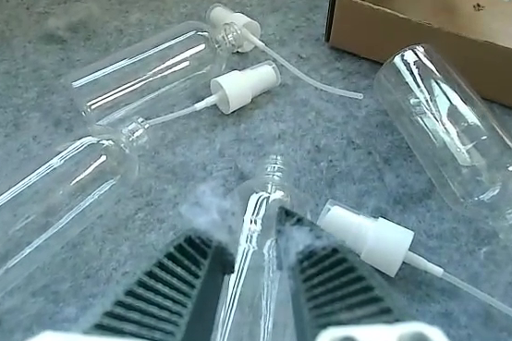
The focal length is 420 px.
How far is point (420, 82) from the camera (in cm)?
22.3
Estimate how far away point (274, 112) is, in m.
0.262
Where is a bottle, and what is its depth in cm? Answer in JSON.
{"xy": [483, 175], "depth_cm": 20.1}
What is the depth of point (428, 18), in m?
0.306
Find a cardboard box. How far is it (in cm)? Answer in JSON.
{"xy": [385, 10], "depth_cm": 25.1}
